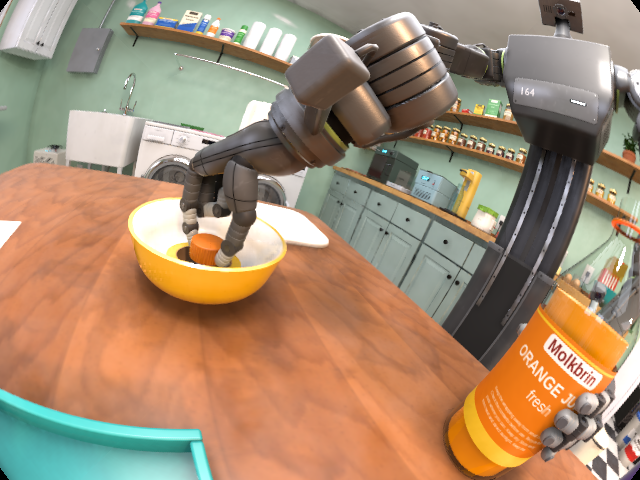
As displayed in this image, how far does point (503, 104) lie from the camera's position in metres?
1.35

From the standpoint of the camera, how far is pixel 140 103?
4.526 ft

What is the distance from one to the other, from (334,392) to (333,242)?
33.7cm

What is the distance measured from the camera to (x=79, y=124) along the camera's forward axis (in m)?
0.82

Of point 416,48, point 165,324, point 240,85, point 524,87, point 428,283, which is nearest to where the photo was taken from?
point 416,48

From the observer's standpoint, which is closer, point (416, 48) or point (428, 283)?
point (416, 48)

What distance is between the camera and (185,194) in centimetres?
17.5

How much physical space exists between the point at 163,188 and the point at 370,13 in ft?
7.39

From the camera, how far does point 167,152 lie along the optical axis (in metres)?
1.25

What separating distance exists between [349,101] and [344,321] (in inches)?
7.88

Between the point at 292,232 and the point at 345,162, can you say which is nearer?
the point at 292,232

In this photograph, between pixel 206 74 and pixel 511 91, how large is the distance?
2.16 m

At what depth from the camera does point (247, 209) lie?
160 mm

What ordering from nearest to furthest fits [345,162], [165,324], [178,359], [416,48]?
[416,48]
[178,359]
[165,324]
[345,162]

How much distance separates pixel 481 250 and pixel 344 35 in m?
2.39

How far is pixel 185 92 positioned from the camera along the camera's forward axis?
1532mm

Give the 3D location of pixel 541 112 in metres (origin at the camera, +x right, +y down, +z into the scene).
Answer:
(0.435, -0.250, 0.269)

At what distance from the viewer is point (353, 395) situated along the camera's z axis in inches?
5.77

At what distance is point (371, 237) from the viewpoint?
1883 millimetres

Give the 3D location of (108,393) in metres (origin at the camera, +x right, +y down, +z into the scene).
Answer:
(-0.117, 0.085, 0.073)

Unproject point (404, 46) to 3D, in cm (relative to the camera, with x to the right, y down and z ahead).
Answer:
(4.7, -10.7, 9.4)

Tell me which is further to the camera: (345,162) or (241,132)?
(345,162)

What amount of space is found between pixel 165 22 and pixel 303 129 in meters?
2.16
